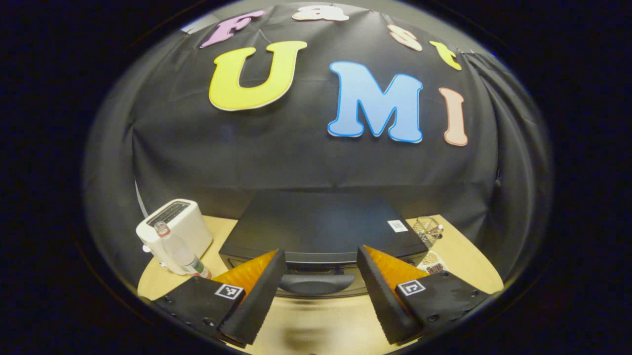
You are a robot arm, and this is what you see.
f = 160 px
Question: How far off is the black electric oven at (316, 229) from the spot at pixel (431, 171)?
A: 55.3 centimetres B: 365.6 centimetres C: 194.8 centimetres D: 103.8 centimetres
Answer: A: 55.3 centimetres

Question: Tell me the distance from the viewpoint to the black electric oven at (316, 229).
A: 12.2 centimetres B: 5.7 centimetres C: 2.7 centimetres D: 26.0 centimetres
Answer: D: 26.0 centimetres

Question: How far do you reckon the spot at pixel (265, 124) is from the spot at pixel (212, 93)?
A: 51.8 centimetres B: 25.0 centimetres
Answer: B: 25.0 centimetres

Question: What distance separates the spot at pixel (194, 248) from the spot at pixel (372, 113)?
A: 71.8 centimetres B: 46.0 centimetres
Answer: A: 71.8 centimetres

